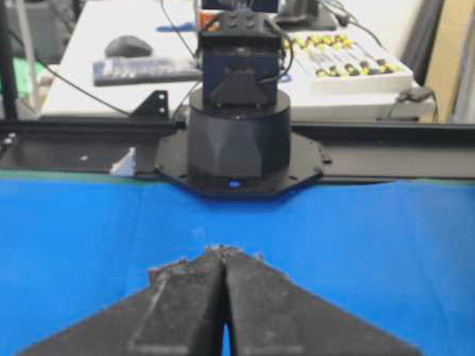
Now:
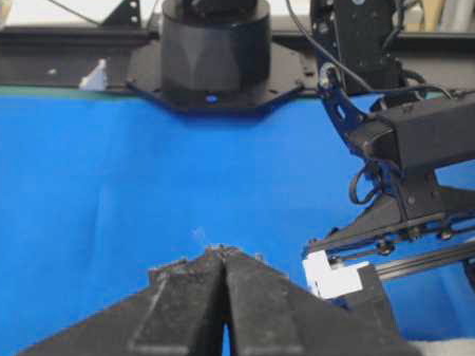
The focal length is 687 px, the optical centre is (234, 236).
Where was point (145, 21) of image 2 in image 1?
[172, 112]
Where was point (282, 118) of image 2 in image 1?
[301, 203]
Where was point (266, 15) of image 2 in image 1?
[286, 107]
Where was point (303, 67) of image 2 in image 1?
[321, 155]
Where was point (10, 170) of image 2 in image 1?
[42, 249]
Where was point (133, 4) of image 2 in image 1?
[161, 96]
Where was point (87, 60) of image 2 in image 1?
[117, 148]
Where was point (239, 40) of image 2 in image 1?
[261, 130]
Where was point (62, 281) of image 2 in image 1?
out of view
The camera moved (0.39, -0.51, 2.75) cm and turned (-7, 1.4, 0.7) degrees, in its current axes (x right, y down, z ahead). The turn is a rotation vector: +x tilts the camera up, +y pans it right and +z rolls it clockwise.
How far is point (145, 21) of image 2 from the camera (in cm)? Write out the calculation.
Same point in image 1: (172, 112)
Lens distortion: small
With the camera's turn undone = (172, 112) rotated by (7, -1.4, -0.7) degrees = (151, 23)
Disparity in x = 151 - 145 = 6 px, too small to triangulate
Estimated depth ≈ 93.5 cm
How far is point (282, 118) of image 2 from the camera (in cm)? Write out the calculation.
Same point in image 1: (301, 203)
Lens distortion: small
With the camera's turn undone = (301, 203) rotated by (7, -1.4, -0.7) degrees = (284, 117)
Disparity in x = 284 - 282 = 2 px, too small to triangulate
Estimated depth ≈ 74.2 cm
